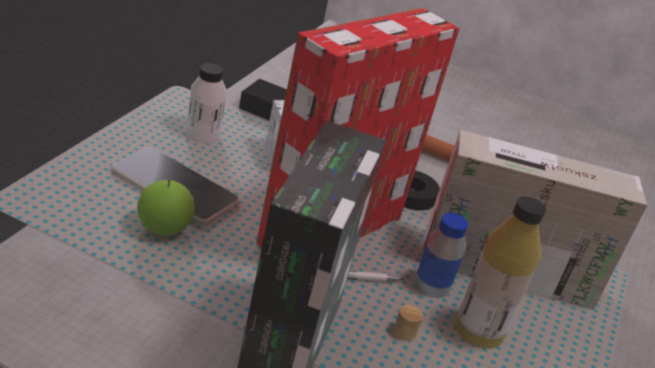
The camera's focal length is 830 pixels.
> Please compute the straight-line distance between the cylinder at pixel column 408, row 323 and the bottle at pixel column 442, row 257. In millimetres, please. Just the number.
93
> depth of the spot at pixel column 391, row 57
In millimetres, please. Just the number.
854
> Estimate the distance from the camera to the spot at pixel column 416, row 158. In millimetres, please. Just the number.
1009
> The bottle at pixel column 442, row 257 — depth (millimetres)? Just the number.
917
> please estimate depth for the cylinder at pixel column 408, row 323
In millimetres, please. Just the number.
866
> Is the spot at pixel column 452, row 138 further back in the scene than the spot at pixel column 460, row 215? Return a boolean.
True
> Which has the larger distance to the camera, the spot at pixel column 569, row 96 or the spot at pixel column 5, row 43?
spot at pixel column 5, row 43
